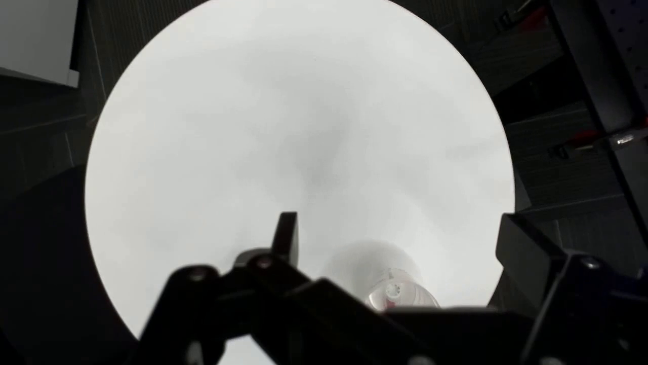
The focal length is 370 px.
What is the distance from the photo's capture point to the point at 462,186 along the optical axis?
496mm

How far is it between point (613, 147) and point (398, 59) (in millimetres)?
273

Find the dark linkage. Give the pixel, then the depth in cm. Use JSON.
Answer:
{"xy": [329, 314], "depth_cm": 8.6}

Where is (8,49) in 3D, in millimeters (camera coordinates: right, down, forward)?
(-832, -351, 974)

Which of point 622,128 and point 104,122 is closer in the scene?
point 622,128

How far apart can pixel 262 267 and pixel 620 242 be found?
56.08 inches

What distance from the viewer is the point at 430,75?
491mm

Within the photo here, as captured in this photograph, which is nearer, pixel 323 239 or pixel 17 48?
pixel 323 239

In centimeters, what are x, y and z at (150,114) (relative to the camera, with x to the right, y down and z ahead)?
(-24.9, -9.7, 52.6)

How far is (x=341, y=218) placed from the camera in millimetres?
510

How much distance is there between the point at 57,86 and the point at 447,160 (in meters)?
1.327

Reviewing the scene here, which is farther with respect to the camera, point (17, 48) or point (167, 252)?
point (17, 48)

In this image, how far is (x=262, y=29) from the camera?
50.5cm

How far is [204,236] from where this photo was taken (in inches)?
20.70

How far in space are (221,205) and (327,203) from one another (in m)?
0.150

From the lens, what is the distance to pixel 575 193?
116.9cm

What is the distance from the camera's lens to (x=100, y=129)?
0.536 meters

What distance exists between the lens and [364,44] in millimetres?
495
